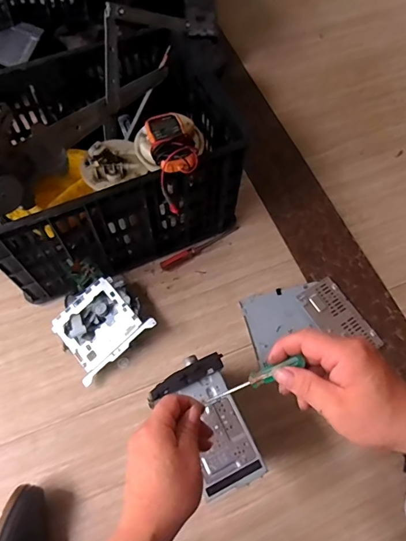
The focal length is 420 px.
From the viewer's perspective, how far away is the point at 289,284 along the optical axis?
2.992 ft

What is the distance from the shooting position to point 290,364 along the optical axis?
0.367 meters

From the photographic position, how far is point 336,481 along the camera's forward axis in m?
0.737

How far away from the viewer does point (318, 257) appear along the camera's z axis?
3.082ft

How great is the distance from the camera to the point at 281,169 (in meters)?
1.036

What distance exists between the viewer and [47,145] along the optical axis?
0.728 m

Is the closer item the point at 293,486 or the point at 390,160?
the point at 293,486

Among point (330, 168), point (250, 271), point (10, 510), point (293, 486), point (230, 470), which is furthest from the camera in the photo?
point (330, 168)

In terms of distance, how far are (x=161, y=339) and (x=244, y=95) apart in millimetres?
658

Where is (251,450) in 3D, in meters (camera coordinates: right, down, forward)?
(0.068, 0.254, 0.601)

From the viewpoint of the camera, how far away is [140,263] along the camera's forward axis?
0.935 m

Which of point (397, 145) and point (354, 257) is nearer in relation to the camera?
point (354, 257)

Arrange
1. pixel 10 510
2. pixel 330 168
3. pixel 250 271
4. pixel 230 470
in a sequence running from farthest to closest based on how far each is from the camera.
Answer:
pixel 330 168 → pixel 250 271 → pixel 10 510 → pixel 230 470

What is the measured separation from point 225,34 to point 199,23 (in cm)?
17.6

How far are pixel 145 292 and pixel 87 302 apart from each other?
125 mm

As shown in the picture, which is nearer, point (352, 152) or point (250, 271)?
point (250, 271)

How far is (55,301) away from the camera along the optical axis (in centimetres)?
89.2

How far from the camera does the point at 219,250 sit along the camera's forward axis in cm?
94.7

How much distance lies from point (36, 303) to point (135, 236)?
0.266 meters

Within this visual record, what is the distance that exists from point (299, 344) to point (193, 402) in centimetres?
13.1

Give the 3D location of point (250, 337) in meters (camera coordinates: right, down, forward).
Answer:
(0.096, 0.135, 0.860)

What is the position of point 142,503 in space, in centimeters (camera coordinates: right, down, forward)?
(-4.9, 18.9, 34.4)

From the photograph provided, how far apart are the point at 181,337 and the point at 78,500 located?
33.7cm
